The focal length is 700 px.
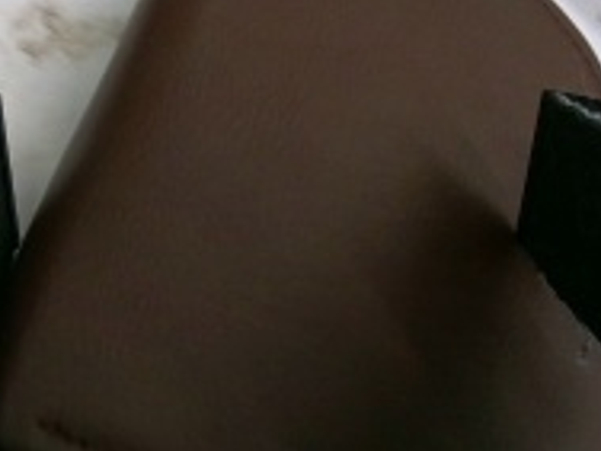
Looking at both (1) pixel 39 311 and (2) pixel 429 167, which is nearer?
(1) pixel 39 311

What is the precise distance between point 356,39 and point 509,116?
0.028m

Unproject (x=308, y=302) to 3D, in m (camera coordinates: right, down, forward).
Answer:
(0.001, 0.010, 0.093)

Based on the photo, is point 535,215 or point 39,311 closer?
point 39,311

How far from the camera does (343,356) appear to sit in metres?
0.092

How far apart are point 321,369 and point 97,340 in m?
0.028

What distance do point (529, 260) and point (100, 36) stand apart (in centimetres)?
8.2

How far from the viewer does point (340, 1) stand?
111mm

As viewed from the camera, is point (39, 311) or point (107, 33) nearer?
point (39, 311)

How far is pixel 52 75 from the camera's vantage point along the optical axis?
117mm

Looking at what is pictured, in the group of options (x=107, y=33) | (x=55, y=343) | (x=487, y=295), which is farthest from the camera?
(x=107, y=33)

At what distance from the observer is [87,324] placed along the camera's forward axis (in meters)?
0.082

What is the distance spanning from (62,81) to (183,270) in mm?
51

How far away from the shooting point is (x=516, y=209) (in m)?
0.110

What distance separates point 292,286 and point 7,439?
0.128ft

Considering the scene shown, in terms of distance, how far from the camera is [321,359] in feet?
0.299

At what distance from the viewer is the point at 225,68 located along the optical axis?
9.9cm

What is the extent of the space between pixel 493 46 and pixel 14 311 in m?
0.087

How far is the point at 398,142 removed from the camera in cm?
10.5

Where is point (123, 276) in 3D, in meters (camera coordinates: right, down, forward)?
(-0.022, 0.006, 0.085)

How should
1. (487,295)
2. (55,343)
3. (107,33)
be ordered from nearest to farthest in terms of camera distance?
(55,343)
(487,295)
(107,33)

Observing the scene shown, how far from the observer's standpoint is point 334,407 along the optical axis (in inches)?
3.54

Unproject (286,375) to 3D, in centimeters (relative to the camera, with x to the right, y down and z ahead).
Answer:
(-0.2, 1.9, 8.9)
